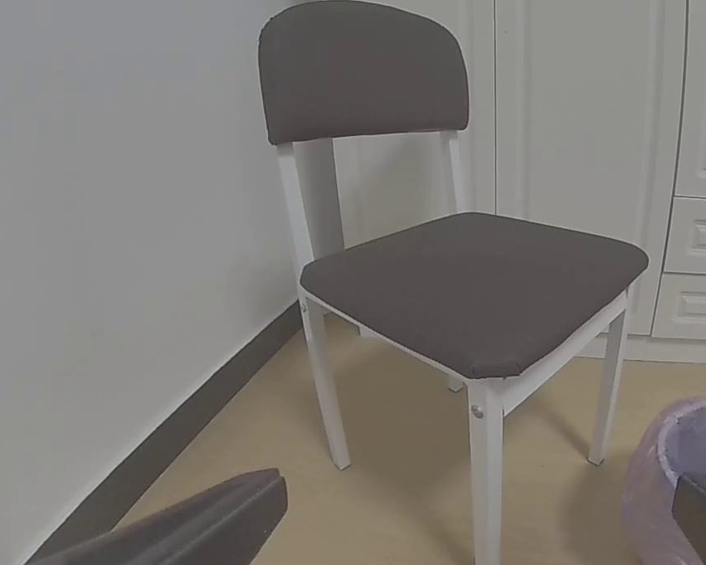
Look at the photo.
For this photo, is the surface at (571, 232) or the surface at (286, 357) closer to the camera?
the surface at (571, 232)

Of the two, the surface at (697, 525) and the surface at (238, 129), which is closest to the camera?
the surface at (697, 525)

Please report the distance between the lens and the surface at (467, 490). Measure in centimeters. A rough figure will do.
about 72 cm

